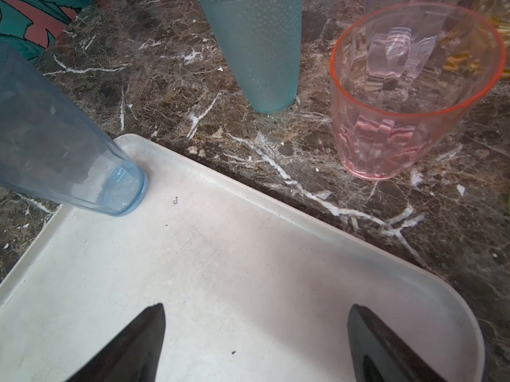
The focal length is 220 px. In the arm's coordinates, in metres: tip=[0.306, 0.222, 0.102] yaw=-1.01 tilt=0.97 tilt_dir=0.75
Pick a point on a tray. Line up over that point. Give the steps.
Tray: at (214, 278)
Where the gripper would land: (281, 316)
Error right in the image ~ -0.056 m
Error up in the image ~ 0.028 m
Image right, in the arm's axes = (cos(yaw), sin(yaw)) = (cos(-1.01), sin(-1.01)) = (0.532, -0.847)
Image up, in the arm's axes = (-sin(yaw), cos(yaw)) = (0.847, 0.532)
Move = error right * image right + error up * image up = -0.056 * (0.532, -0.847) + 0.028 * (0.847, 0.532) = (-0.006, 0.062) m
Target = tip + move = (0.306, 0.222) + (-0.006, 0.062) = (0.300, 0.284) m
Distance to move = sqrt((-0.006)**2 + 0.062**2) = 0.062 m
Already lined up (within 0.02 m)? 0.062 >= 0.02, so no
